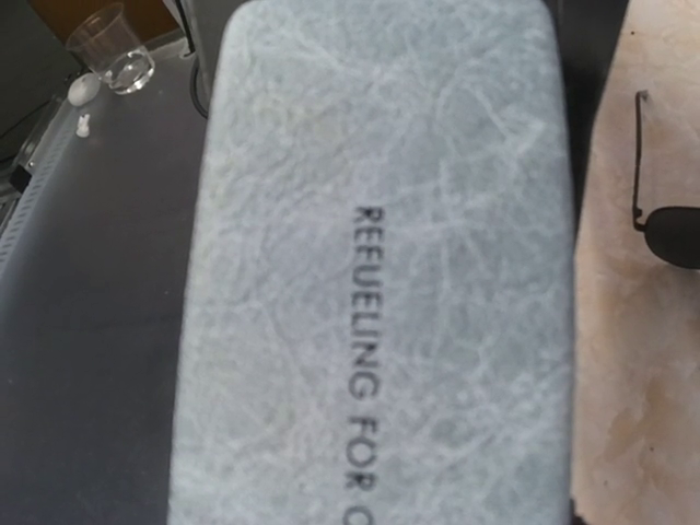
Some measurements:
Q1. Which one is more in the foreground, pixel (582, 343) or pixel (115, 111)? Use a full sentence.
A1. In this photo, of pixel (582, 343) and pixel (115, 111), the one closer to the camera is pixel (582, 343).

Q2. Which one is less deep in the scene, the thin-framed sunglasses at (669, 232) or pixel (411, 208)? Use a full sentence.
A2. Of the thin-framed sunglasses at (669, 232) and pixel (411, 208), the one in front from the camera's view is pixel (411, 208).

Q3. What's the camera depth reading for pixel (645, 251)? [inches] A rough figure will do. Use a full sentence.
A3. The distance from the camera to pixel (645, 251) is 12 in.

